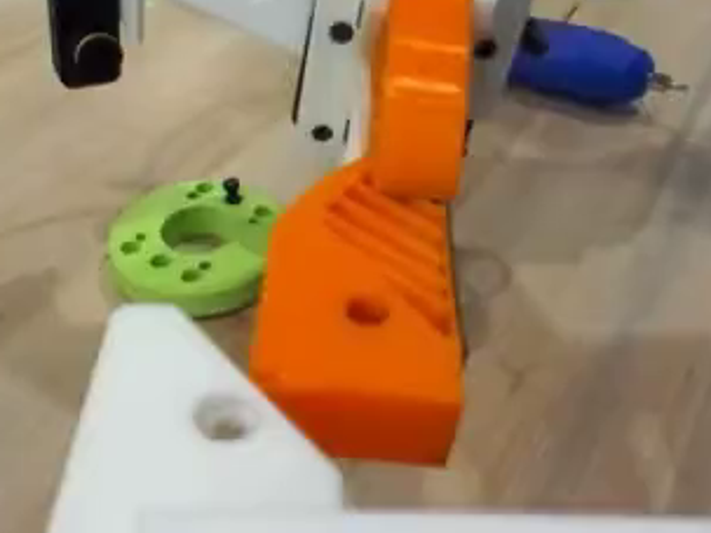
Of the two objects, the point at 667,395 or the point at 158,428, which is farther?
the point at 667,395

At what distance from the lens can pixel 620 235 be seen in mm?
458

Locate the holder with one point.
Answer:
(179, 463)

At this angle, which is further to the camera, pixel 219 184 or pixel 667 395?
pixel 219 184

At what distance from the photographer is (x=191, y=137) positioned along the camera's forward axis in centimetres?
52.0

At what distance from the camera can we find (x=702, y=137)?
53.1 centimetres

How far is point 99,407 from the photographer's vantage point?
13.3 cm

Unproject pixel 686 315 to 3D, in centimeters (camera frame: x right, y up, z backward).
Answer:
(15.8, -2.3, -41.5)

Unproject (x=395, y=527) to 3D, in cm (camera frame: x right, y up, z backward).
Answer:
(0.5, -3.4, -11.5)

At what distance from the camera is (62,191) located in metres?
0.48

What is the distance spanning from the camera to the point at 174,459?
0.13 meters

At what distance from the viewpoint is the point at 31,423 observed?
357 millimetres

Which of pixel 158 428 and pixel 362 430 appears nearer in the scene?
pixel 158 428

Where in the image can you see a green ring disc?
(191, 240)

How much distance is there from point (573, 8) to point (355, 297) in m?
0.57

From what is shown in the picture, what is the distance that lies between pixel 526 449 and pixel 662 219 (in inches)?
7.14

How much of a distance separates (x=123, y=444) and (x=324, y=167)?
381 millimetres

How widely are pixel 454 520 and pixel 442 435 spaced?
0.05 metres

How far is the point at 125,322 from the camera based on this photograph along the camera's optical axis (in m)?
0.15
